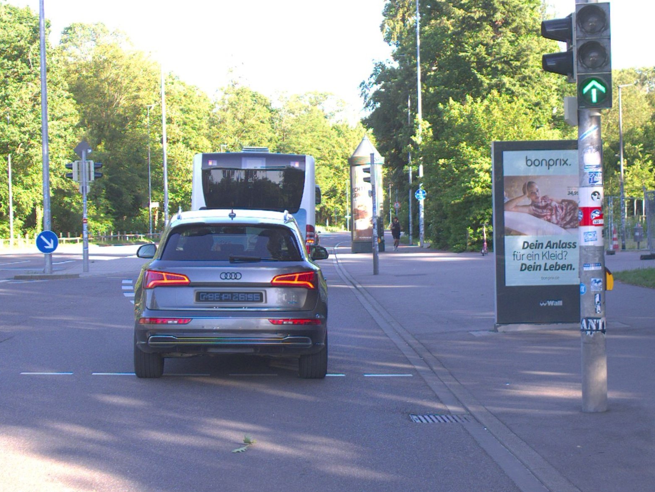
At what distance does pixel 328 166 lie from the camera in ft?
94.1

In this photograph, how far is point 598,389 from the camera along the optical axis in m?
12.9

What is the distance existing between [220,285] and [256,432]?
90.7 inches

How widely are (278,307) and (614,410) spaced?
10.7 feet

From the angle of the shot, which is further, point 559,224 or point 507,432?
point 559,224

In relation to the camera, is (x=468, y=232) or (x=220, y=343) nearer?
(x=220, y=343)

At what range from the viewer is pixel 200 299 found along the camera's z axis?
12.9 m

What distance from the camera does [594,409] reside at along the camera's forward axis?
11493mm

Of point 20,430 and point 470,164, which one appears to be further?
point 470,164

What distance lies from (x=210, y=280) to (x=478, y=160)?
170 ft

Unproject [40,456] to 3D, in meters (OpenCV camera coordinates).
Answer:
(-1.88, 1.36, 9.38)

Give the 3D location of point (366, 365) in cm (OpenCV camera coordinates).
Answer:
(42, 129, 1564)

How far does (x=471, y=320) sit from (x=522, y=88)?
56.6 metres

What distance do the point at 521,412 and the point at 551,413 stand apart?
12.0 inches

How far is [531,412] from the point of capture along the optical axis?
1181 centimetres

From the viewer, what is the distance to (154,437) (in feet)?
34.1

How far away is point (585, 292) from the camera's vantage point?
1840 cm

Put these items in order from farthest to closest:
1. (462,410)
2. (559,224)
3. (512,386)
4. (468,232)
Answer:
(468,232)
(559,224)
(512,386)
(462,410)

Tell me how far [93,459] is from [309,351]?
3.84 metres

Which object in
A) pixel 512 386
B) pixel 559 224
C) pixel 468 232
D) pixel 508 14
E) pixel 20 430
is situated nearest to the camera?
pixel 20 430

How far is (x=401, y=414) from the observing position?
39.1 feet

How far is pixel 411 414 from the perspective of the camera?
11877mm

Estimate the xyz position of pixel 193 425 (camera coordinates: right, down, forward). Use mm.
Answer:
(-1021, 1361, 10941)
